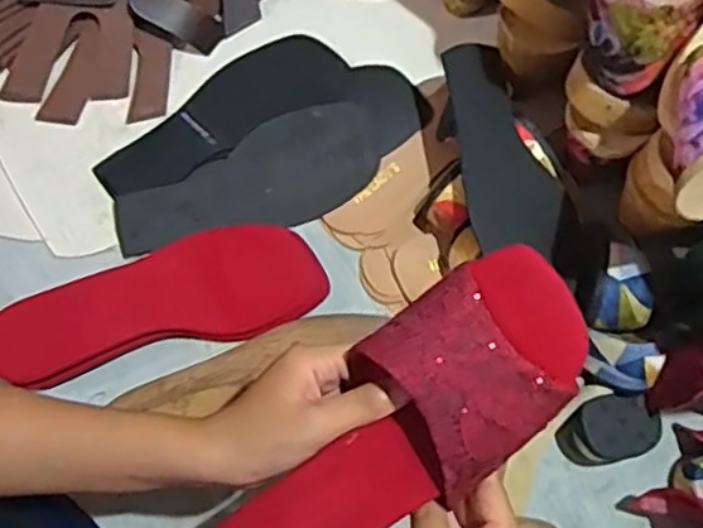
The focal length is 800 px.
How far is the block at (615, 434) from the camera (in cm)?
56.9
